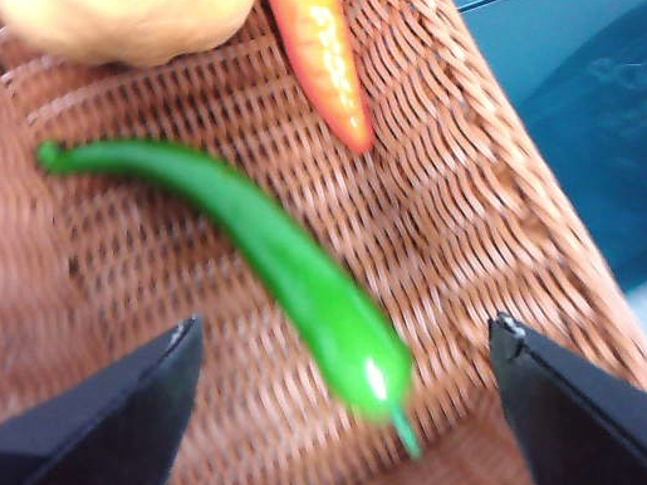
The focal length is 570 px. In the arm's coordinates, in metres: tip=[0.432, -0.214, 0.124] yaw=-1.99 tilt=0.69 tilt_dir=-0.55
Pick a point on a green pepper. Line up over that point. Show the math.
Green pepper: pixel (275, 249)
Where the gripper would land: (328, 359)
Offset right in the picture ≈ -0.019 m
Offset up in the picture ≈ 0.038 m
Picture right, in the arm's axes = (cos(yaw), sin(yaw)) = (cos(-1.99), sin(-1.99)) = (-0.407, -0.913)
Picture up, in the arm's axes = (-sin(yaw), cos(yaw)) = (0.913, -0.407)
Move = offset right × picture right + offset up × picture up = -0.019 × (-0.407, -0.913) + 0.038 × (0.913, -0.407) = (0.042, 0.002) m
Target = tip + move = (0.432, -0.214) + (0.042, 0.002) = (0.474, -0.212) m
Length of the move = √(0.042² + 0.002²) = 0.042 m
Lined up already (within 0.02 m)? 0.042 ≥ 0.02, so no
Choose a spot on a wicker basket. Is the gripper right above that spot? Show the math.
Wicker basket: pixel (464, 205)
Where the gripper would land: (328, 359)
Offset right in the picture ≈ 0.052 m
Offset up in the picture ≈ 0.058 m
Picture right, in the arm's axes = (cos(yaw), sin(yaw)) = (cos(-1.99), sin(-1.99)) = (-0.407, -0.913)
Picture up, in the arm's axes = (-sin(yaw), cos(yaw)) = (0.913, -0.407)
Move = offset right × picture right + offset up × picture up = 0.052 × (-0.407, -0.913) + 0.058 × (0.913, -0.407) = (0.032, -0.071) m
Target = tip + move = (0.432, -0.214) + (0.032, -0.071) = (0.464, -0.285) m
Length of the move = √(0.032² + (-0.071)²) = 0.078 m
Lined up (within 0.02 m)? 0.078 ≥ 0.02, so no
